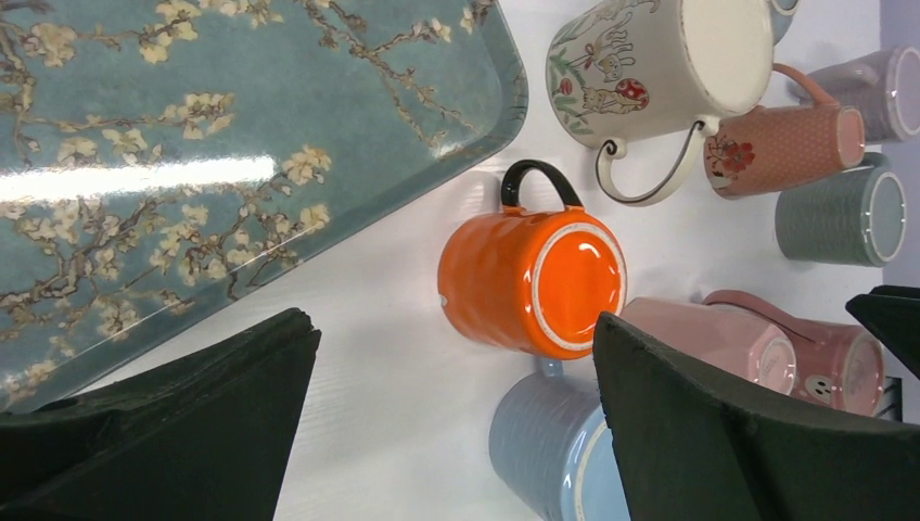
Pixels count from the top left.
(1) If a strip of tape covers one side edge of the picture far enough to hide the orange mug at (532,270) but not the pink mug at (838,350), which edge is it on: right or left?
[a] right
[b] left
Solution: b
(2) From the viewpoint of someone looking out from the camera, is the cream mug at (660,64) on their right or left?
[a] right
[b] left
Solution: a
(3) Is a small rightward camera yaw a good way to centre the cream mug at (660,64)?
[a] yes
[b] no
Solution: a
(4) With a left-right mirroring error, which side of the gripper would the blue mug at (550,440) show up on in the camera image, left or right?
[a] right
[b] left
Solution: b
